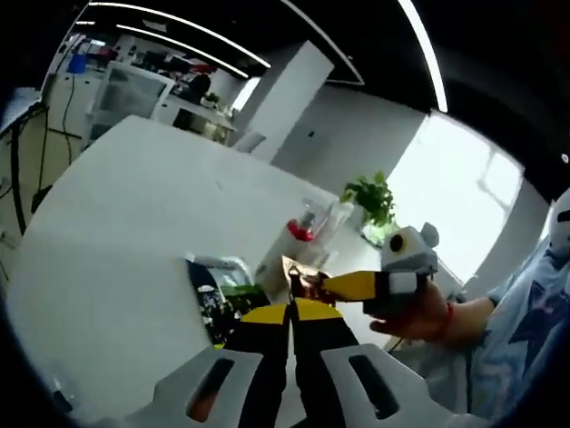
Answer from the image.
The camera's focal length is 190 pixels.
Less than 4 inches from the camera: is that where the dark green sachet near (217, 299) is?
no
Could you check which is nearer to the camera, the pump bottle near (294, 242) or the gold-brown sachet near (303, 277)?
That would be the gold-brown sachet.
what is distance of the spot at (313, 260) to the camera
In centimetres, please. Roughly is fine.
Somewhere near 26 centimetres.
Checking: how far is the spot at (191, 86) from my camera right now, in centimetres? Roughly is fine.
About 295 centimetres from the camera.
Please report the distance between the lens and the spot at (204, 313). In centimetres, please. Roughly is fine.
The spot at (204, 313) sits about 21 centimetres away.
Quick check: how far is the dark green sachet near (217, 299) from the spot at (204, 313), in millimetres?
33 millimetres or so.
